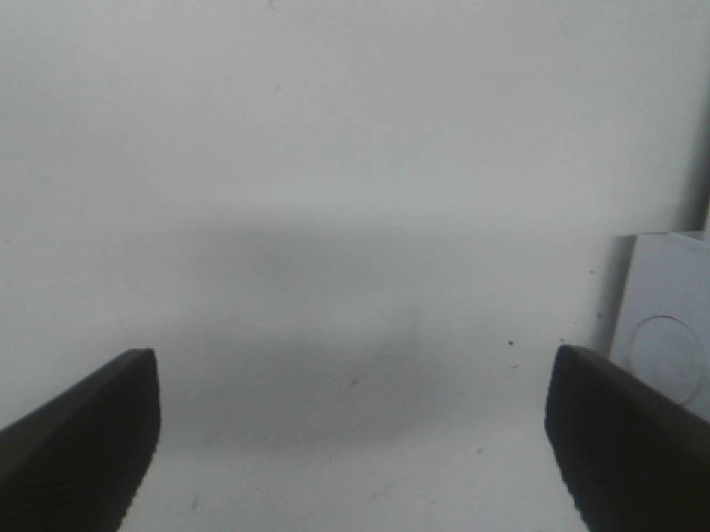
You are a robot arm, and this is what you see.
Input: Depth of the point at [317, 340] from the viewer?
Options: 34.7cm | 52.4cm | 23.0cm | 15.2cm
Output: 23.0cm
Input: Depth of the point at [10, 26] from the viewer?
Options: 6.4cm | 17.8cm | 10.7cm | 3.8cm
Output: 17.8cm
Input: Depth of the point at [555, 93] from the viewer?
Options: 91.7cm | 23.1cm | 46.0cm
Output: 23.1cm
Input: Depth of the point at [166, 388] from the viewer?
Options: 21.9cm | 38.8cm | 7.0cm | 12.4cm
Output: 21.9cm
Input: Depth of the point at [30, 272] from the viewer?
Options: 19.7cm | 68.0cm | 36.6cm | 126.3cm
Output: 19.7cm
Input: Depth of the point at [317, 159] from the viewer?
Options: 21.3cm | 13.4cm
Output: 21.3cm
